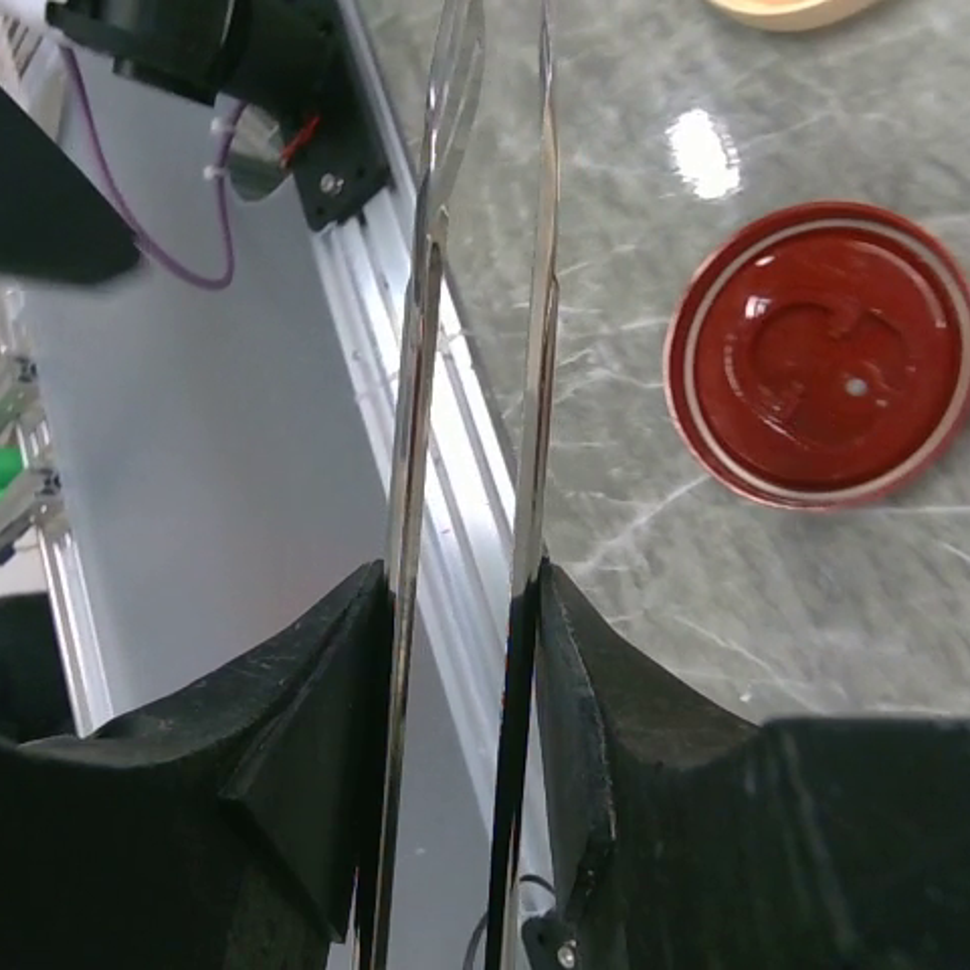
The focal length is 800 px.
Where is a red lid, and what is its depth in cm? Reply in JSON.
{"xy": [825, 348], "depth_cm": 30.9}
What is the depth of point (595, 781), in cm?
6.4
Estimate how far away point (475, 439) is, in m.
0.429
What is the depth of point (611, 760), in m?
0.061
